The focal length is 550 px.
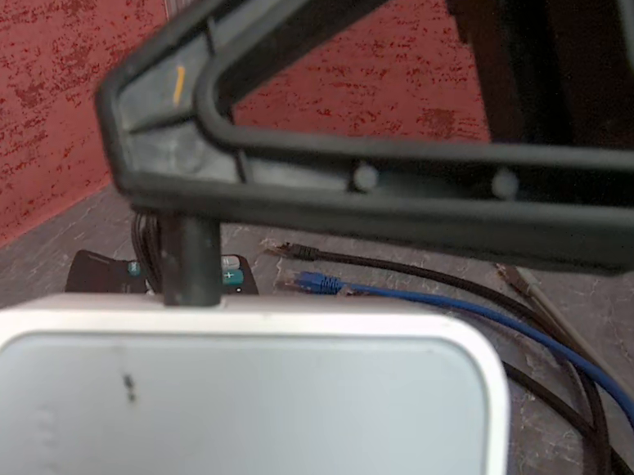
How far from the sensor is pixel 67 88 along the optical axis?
2.012 feet

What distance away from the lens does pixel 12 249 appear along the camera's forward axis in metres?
0.528

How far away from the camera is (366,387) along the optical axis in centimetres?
7.0

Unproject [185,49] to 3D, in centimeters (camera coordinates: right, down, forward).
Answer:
(-1.7, -2.2, 7.1)

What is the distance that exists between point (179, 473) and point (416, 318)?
3.5 centimetres

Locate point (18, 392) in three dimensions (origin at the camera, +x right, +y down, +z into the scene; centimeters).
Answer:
(-3.8, 1.8, 6.4)

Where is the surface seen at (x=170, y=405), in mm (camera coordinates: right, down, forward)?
(-19, 20, 66)

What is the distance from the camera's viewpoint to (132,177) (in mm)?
69

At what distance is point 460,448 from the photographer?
71 millimetres

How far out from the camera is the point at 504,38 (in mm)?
92

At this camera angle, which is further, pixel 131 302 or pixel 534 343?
pixel 534 343

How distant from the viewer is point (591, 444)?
32.4 cm

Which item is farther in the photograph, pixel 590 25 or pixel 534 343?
pixel 534 343

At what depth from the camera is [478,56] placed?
100mm

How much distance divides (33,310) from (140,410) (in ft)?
0.060

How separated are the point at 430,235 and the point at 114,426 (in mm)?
46

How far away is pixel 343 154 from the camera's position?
0.229ft

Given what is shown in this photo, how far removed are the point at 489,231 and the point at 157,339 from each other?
4.2 centimetres
